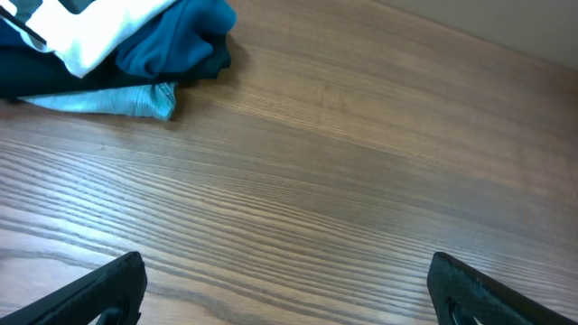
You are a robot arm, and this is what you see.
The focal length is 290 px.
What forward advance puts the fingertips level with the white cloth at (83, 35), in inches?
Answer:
Roughly 9.1 in ahead of the tips.
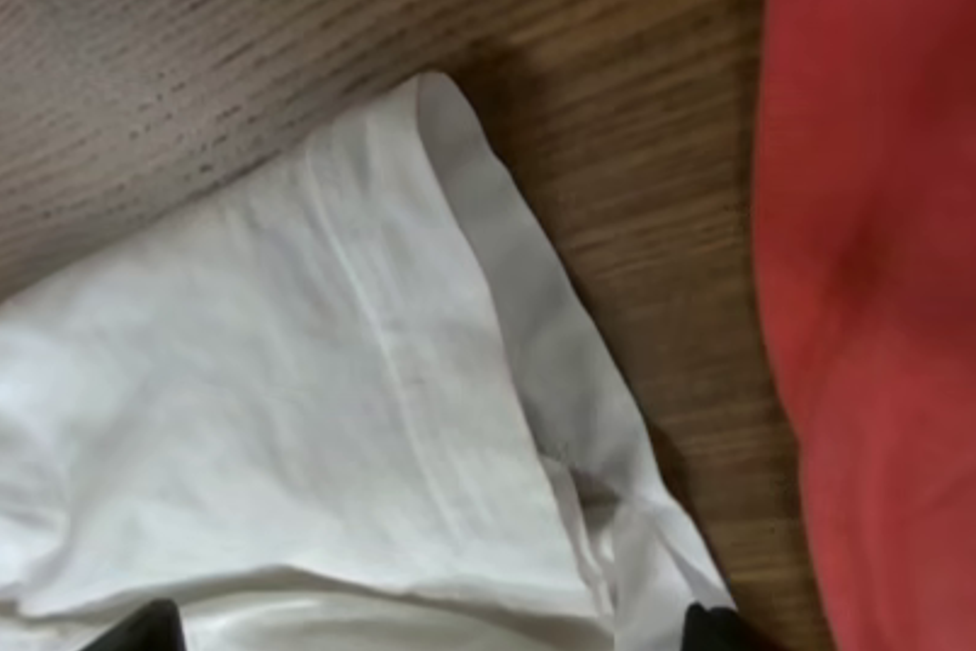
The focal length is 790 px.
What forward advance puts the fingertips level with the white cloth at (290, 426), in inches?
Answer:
Roughly 2.9 in ahead of the tips.
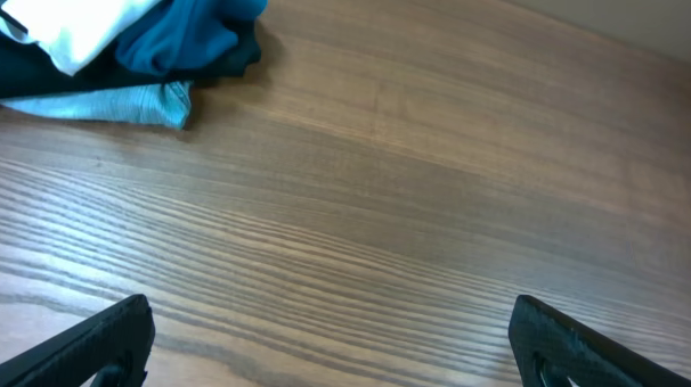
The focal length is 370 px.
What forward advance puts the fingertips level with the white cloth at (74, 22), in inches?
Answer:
Roughly 9.1 in ahead of the tips.
